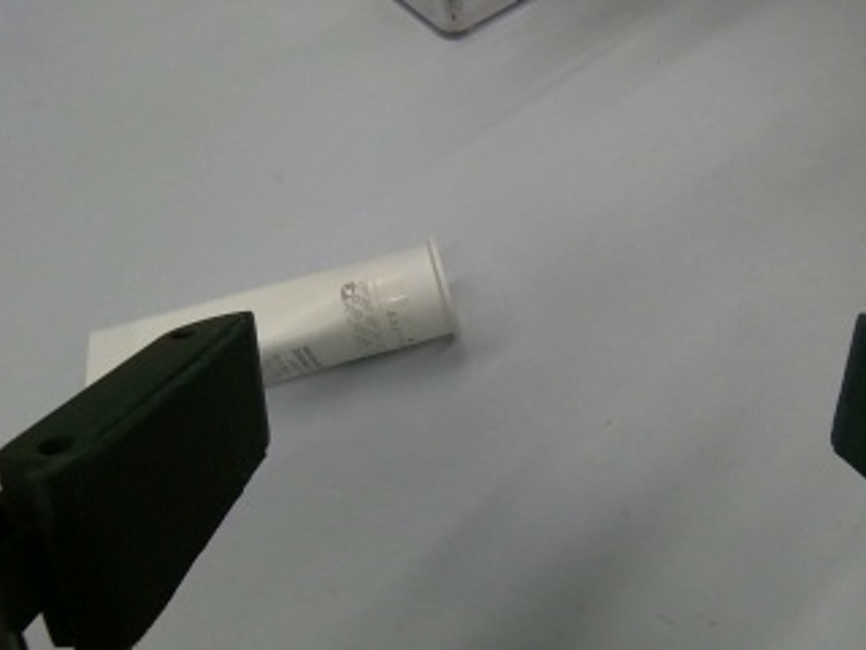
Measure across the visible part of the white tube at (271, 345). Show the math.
Physical size: about 2.4 cm
Opposite edges: (256, 287), (280, 379)
Size in the image = sqrt((280 - 256)^2 + (379 - 287)^2) = 95 px
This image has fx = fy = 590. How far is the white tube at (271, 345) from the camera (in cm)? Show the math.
Depth = focal length * physical size / size in the image = 590 * 2.4 / 95 = 14.9 cm
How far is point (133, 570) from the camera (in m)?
0.063
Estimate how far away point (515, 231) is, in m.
0.179
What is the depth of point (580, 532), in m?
0.137
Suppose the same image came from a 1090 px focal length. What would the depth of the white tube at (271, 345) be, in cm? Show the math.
Depth = focal length * physical size / size in the image = 1090 * 2.4 / 95 = 27.5 cm
